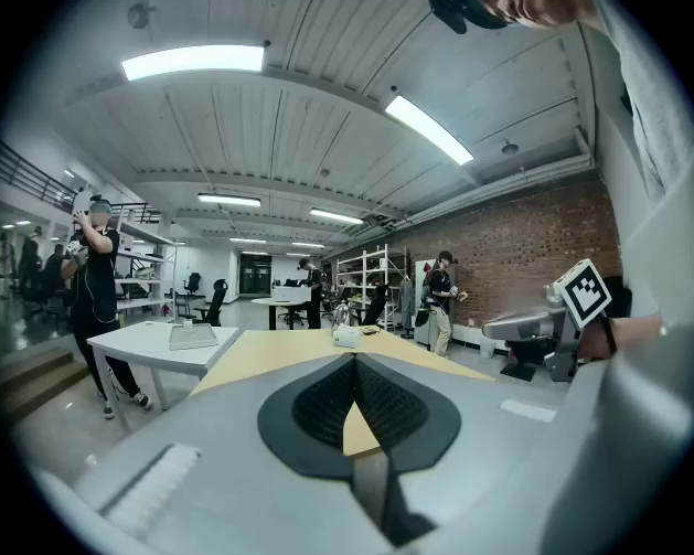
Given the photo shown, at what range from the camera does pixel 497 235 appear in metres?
2.086

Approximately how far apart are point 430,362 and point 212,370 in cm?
91.9

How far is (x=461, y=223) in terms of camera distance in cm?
266.4

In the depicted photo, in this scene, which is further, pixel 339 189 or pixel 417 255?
pixel 417 255

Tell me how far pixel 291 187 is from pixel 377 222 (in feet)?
7.567

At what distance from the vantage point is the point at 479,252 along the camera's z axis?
2379 mm

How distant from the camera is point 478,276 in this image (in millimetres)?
2403

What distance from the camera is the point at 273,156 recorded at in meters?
1.981

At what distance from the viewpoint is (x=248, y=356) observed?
673mm

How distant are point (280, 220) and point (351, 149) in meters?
3.147

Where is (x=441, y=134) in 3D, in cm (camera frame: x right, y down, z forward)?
(89.3, -136.4, 114.2)

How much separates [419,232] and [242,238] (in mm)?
5356

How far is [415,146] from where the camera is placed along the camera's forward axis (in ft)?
5.739

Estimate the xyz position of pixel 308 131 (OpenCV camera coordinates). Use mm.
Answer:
(-478, -1763, 1603)

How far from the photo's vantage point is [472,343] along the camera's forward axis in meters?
2.380

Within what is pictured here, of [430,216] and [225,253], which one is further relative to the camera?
[225,253]

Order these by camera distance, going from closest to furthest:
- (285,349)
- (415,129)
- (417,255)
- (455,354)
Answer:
(285,349) < (415,129) < (455,354) < (417,255)

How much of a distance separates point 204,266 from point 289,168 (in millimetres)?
5203

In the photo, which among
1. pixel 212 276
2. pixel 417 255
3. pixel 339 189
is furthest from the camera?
pixel 212 276

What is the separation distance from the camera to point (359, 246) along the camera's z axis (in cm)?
567.8

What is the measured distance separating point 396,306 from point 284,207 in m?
3.585

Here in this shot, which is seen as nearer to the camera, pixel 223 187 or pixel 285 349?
pixel 285 349

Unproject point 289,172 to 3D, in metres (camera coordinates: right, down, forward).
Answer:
(-0.956, -1.731, 2.407)
